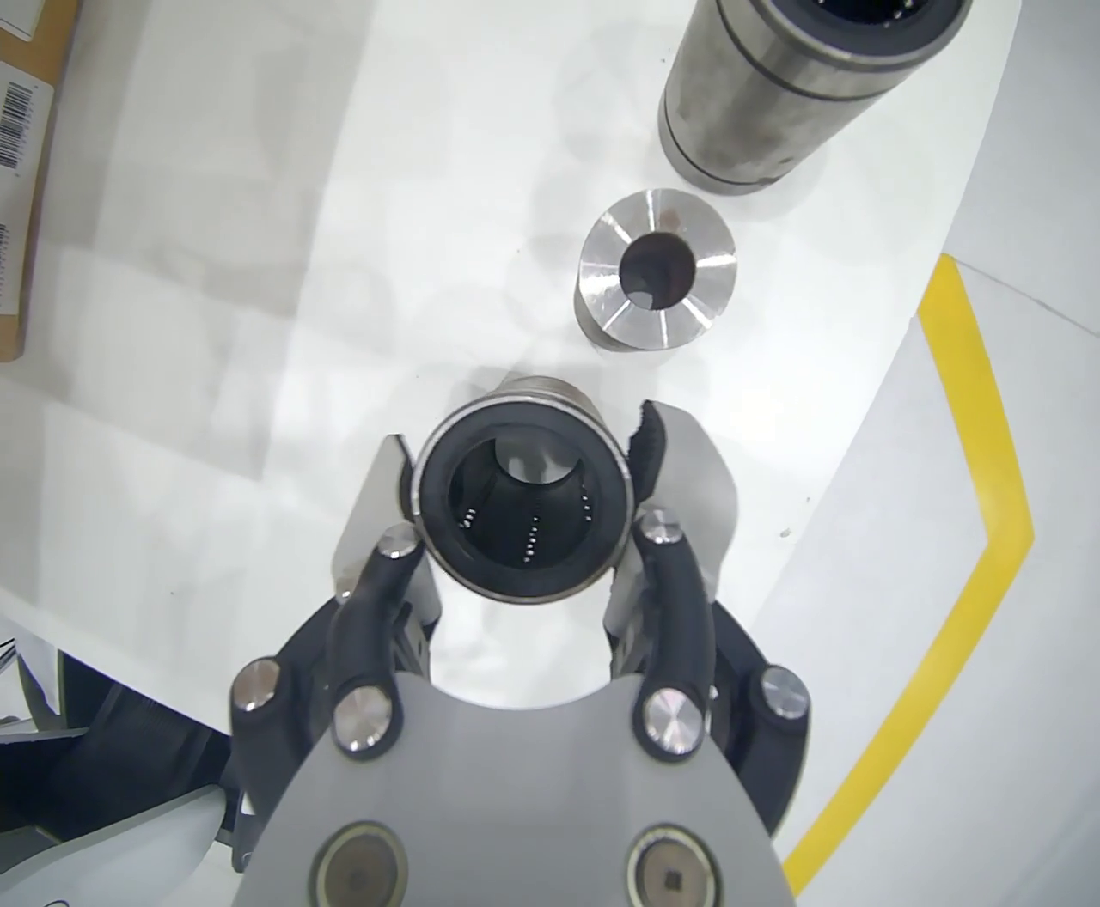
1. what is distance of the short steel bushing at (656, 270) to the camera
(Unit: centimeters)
About 10.2 cm.
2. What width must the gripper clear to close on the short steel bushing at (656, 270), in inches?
About 1.5 in.
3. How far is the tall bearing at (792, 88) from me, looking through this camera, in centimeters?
About 7.8 cm.
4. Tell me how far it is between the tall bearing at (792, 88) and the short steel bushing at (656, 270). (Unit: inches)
About 1.8 in.
